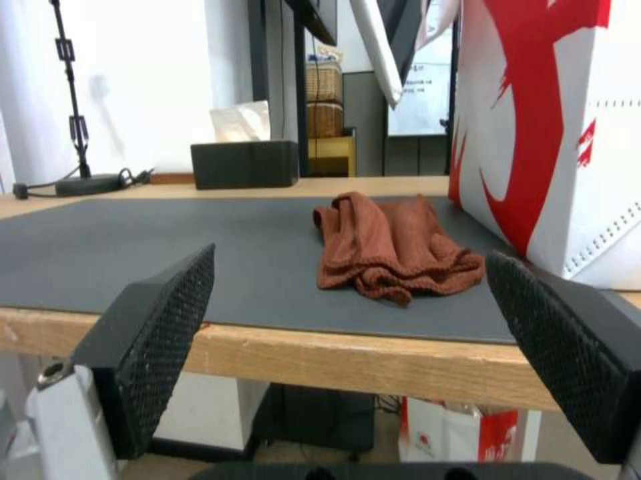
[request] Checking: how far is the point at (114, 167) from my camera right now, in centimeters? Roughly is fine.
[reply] 100
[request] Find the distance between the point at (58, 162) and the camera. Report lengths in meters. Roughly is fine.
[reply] 1.03
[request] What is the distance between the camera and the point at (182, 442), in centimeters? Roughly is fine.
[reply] 115
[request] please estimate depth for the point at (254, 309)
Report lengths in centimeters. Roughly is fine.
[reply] 23
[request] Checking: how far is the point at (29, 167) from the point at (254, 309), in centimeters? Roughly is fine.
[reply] 122
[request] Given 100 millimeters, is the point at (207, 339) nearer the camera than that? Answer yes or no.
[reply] No.
